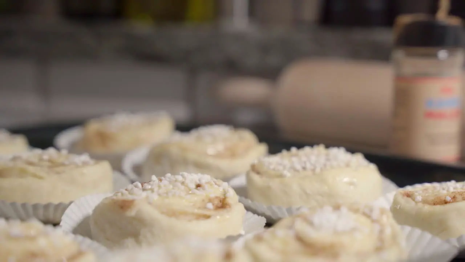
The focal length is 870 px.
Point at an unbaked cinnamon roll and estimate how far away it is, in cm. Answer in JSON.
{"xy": [167, 211], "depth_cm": 43.9}
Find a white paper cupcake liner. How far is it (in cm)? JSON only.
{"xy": [414, 246], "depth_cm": 41.8}
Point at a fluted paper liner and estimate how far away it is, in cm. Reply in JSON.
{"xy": [90, 202], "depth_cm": 48.8}
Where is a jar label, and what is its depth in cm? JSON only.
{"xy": [428, 117], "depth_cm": 59.4}
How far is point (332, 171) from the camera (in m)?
0.507
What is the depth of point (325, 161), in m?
0.524
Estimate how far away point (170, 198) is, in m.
0.447
